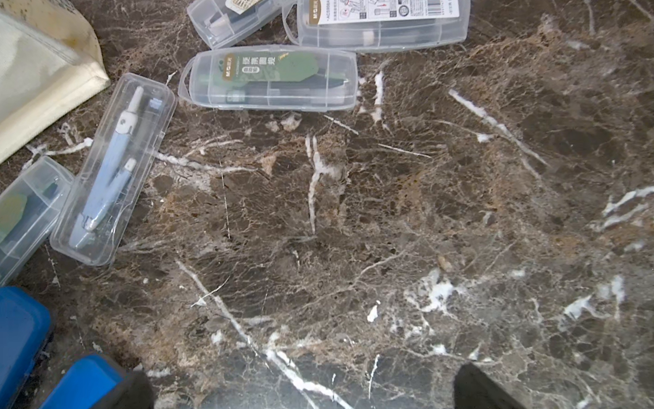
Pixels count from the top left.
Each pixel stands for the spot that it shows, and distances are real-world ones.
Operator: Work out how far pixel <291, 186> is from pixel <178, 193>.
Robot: 8.9 centimetres.
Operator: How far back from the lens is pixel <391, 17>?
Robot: 23.6 centimetres.
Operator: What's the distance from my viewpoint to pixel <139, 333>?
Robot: 21.5 centimetres.
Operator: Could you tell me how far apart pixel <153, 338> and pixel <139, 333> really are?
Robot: 1.1 centimetres.
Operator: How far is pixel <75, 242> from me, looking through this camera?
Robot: 21.4 centimetres.
